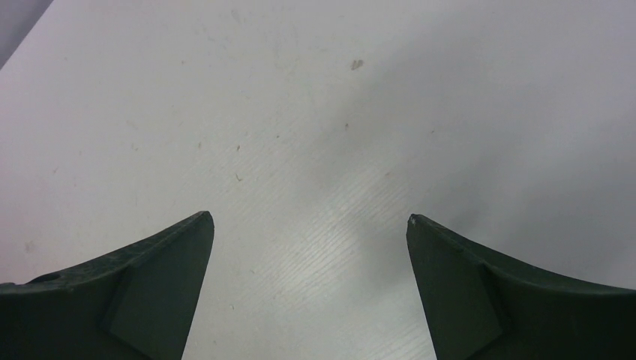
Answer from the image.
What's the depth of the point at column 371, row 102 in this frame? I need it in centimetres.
About 26.5cm.

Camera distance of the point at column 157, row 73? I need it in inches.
It's about 13.9in away.

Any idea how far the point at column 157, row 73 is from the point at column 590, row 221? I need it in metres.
Best guess: 0.405m.

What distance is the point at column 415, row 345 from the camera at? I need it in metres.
The camera is 0.235m from the point at column 415, row 345.

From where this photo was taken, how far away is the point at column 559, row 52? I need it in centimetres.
It's roughly 22.0cm from the lens.

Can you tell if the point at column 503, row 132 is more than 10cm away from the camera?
Yes.

